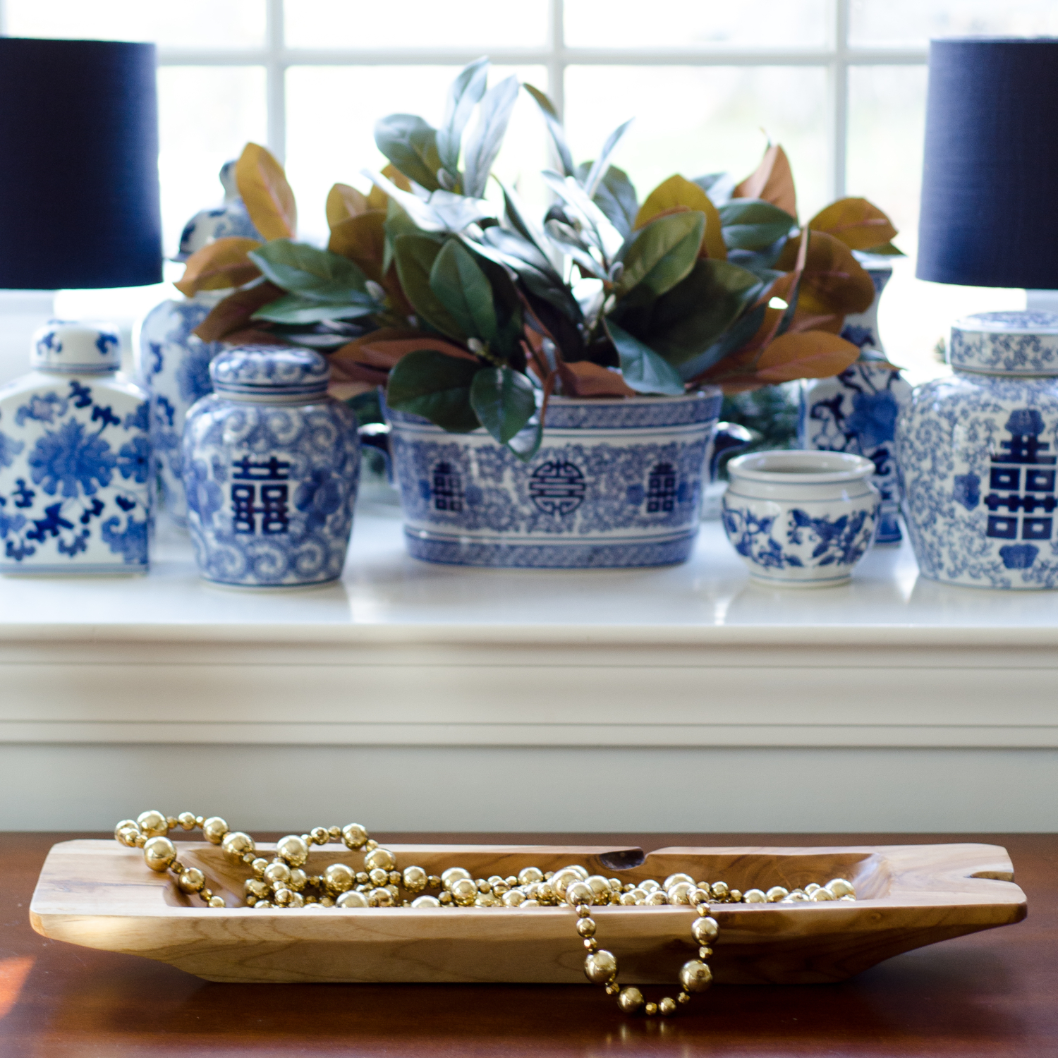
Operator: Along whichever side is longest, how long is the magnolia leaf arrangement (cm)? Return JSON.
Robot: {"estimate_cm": 53}
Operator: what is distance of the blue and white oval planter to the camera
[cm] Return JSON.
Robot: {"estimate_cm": 161}
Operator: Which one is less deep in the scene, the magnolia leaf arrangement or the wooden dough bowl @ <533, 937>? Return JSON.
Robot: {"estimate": "wooden dough bowl"}
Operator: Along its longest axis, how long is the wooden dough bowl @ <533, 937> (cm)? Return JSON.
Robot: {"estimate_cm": 59}
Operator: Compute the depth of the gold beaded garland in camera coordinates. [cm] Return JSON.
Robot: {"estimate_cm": 129}
